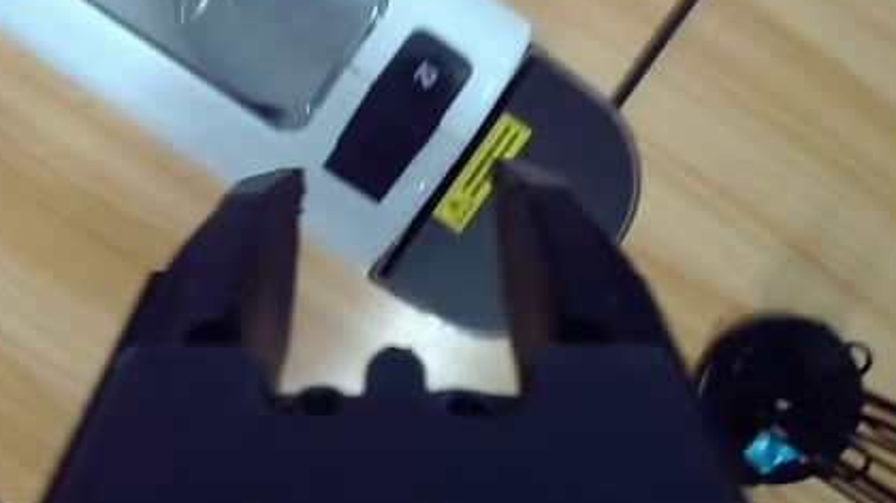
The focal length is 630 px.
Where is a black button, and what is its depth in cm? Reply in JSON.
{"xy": [404, 107], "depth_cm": 17.1}
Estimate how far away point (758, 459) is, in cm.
37.6
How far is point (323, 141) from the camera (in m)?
0.17
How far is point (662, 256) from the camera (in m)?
0.40
